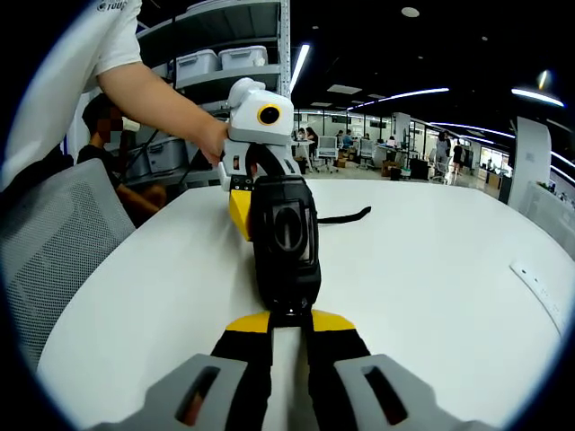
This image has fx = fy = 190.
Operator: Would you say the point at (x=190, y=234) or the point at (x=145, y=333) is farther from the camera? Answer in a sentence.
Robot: The point at (x=190, y=234) is further.
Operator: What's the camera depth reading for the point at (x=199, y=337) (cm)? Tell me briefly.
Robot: Somewhere near 10.1cm.
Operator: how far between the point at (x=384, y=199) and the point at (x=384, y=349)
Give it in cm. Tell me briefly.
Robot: Approximately 32.0cm.
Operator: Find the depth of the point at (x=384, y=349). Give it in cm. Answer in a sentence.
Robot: The point at (x=384, y=349) sits about 9.0cm away.
